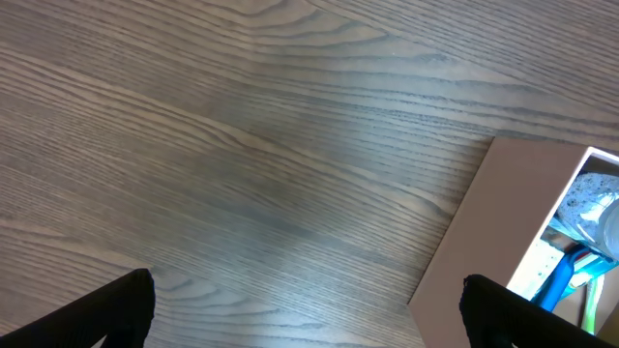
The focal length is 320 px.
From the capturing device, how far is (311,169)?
0.966 ft

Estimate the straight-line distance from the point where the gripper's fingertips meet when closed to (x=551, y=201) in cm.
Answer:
17.5

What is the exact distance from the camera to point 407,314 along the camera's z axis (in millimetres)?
317

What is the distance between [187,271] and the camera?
31.9 centimetres

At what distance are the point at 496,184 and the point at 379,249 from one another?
4.67 inches

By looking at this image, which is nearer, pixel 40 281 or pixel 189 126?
pixel 189 126

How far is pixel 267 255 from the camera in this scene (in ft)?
1.022

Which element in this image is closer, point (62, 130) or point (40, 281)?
point (62, 130)

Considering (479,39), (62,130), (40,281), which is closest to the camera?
(479,39)

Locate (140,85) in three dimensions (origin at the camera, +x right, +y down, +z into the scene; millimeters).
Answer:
(-157, -83, 288)

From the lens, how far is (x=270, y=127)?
289 mm

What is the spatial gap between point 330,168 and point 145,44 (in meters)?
0.202

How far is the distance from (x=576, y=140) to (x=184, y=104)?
0.357 meters

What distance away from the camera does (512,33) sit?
0.873 feet

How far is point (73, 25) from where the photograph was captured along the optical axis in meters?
0.282

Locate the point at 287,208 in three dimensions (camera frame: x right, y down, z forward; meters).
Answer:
(-0.022, 0.032, 0.302)

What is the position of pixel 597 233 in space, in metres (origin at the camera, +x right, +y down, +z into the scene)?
(0.169, 0.034, 0.183)

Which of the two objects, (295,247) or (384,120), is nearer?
(384,120)

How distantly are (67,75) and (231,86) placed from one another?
0.156 m

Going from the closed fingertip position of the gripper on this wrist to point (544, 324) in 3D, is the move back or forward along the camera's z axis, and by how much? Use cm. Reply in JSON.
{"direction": "back", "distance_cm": 3.1}

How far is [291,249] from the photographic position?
1.015 ft

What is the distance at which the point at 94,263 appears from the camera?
0.322 metres

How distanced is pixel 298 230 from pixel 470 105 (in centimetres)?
19.5

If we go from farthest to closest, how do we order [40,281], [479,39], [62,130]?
[40,281]
[62,130]
[479,39]

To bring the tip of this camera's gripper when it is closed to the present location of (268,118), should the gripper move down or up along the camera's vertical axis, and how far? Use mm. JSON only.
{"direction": "up", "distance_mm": 85}

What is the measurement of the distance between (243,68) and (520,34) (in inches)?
9.53

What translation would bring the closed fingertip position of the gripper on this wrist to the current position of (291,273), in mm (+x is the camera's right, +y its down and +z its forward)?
(-18, 64, 219)
